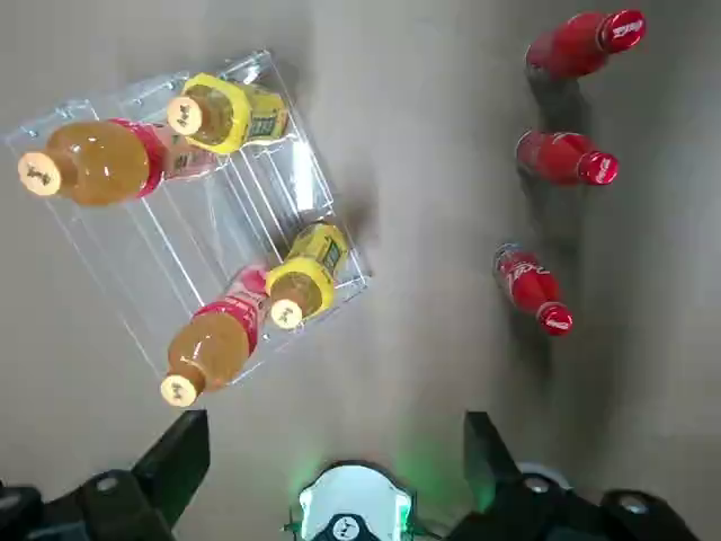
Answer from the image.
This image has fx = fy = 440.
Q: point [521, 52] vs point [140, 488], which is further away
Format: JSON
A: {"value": "point [521, 52]"}
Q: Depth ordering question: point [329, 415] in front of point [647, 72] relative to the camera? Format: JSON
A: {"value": false}
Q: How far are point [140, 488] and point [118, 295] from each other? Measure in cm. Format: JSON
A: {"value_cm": 63.5}
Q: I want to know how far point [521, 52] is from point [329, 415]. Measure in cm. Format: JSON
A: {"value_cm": 56.7}
